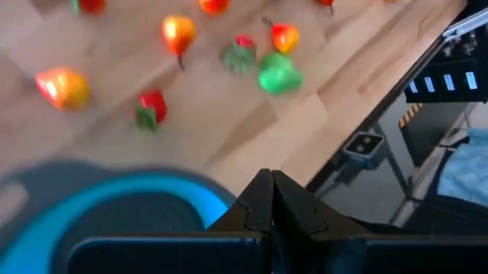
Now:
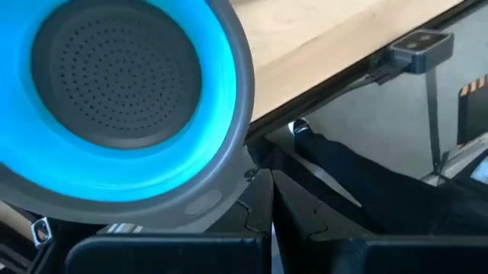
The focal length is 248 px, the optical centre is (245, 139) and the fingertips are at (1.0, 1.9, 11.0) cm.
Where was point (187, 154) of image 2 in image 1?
out of view
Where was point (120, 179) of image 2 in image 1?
out of view
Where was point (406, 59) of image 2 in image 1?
[360, 161]
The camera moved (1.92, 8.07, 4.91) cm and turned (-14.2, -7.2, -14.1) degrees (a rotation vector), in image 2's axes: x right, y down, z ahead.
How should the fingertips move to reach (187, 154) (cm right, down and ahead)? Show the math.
In image 1: out of view, so can't triangulate
Depth ≈ 22.5 cm
Right of the camera = (x - centre x) × depth / focal length = (187 - 245) × 22.5 / 248 = -5.3 cm
Down from the camera = (y - centre y) × depth / focal length = (154 - 139) × 22.5 / 248 = 1.4 cm
Offset = (right, down, depth) - fingertips = (-5.3, 1.4, 22.5) - (1.0, 1.9, 11.0) = (-6.3, -0.5, 11.5) cm
Between the fingers? no
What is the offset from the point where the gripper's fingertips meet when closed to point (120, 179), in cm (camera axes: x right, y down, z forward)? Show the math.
In image 1: out of view, so can't triangulate
Depth ≈ 22.5 cm
Right of the camera ≈ -11.5 cm
Down from the camera ≈ 3.7 cm
Offset = (right, down, depth) - fingertips = (-11.5, 3.7, 22.5) - (1.0, 1.9, 11.0) = (-12.5, 1.8, 11.5) cm
Between the fingers? no
